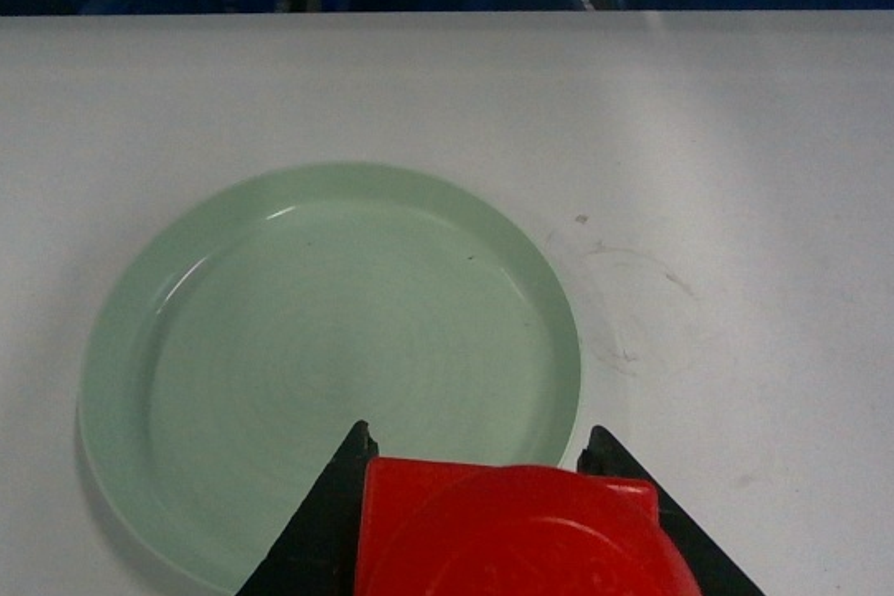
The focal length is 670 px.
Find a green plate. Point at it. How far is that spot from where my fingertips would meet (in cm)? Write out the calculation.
Where the fingertips would meet: at (478, 442), depth ≈ 10.1 cm
Green plate: at (324, 298), depth ≈ 27.7 cm
Forward = object depth - fingertip depth = 27.7 - 10.1 = 17.6 cm
Right of the fingertips ≈ -4.9 cm
Down from the fingertips ≈ -2.1 cm
Straight-line distance = sqrt(forward^2 + right^2 + down^2) = sqrt(17.6^2 + (-4.9)^2 + (-2.1)^2) = 18.4 cm
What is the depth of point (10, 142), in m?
0.334
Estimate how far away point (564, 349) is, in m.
0.257
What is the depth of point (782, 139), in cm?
35.4
